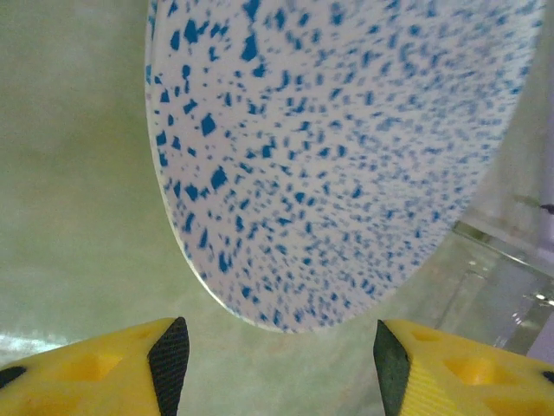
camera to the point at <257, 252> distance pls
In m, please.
Around 0.147 m.
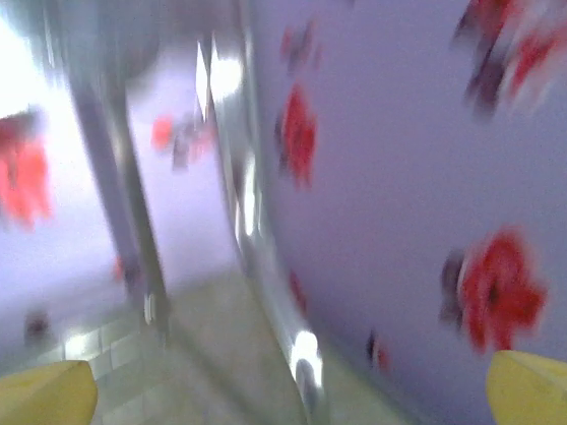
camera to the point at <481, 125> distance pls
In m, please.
Around 0.289 m.
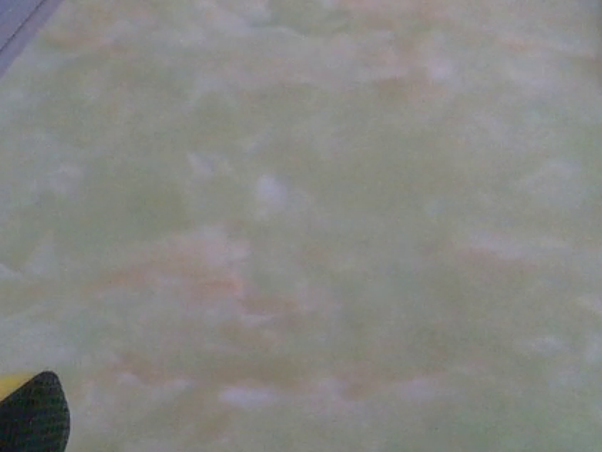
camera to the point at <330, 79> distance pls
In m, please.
Around 0.224 m.
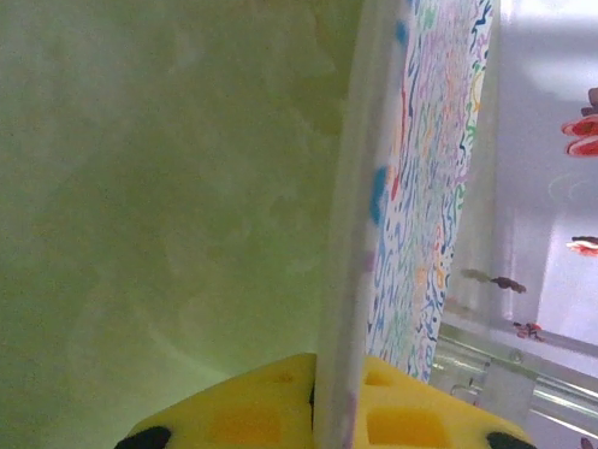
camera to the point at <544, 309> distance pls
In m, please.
Around 0.597 m.
